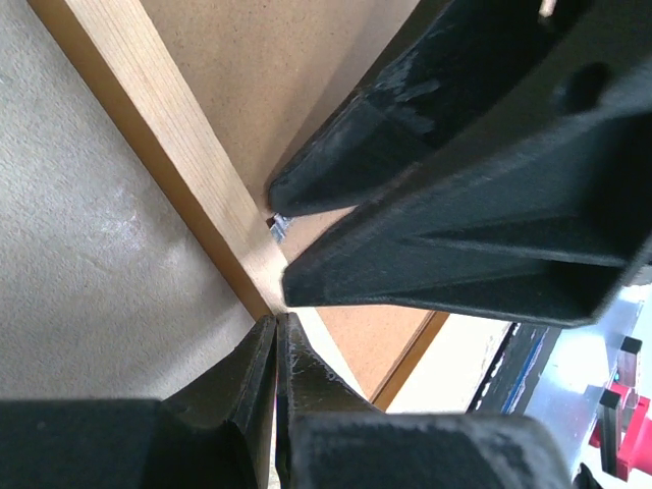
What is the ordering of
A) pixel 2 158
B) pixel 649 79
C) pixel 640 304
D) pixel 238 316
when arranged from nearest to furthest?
pixel 649 79, pixel 2 158, pixel 238 316, pixel 640 304

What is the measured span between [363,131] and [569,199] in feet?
0.186

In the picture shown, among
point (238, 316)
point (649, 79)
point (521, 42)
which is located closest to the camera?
point (649, 79)

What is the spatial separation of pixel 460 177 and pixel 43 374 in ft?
0.381

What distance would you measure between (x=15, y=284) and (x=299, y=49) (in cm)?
10.8

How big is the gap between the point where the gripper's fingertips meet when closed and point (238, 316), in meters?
0.020

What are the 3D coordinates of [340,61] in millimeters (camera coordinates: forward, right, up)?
(159, 5, 66)

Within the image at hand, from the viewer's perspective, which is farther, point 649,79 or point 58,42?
point 58,42

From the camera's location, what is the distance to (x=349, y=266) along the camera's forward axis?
4.25 inches

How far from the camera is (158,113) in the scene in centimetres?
10.2

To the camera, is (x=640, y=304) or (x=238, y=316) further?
(x=640, y=304)

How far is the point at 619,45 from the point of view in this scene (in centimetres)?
7.0

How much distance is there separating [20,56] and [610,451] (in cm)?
110.2

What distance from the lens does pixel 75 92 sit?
105mm

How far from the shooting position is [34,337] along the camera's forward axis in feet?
0.358

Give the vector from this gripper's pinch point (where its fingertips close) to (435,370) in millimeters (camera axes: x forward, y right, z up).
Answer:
(144, 88, -56)

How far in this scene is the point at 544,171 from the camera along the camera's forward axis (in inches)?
3.73

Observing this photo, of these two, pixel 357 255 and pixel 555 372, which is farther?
pixel 555 372

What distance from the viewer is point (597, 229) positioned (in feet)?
0.340

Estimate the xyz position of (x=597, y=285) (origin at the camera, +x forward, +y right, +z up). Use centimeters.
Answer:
(10.9, 6.6, -1.0)

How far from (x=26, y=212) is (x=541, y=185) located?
0.395 feet

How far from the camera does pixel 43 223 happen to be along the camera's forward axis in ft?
0.346

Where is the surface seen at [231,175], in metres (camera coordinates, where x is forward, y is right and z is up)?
(0.120, -0.026, 0.019)

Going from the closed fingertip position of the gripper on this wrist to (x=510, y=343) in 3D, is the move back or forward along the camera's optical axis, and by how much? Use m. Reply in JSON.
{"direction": "forward", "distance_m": 0.241}

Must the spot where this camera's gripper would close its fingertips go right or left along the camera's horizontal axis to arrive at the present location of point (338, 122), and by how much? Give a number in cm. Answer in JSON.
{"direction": "right", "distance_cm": 1.9}

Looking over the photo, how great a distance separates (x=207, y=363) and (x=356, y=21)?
134 mm

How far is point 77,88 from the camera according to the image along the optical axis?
0.344ft
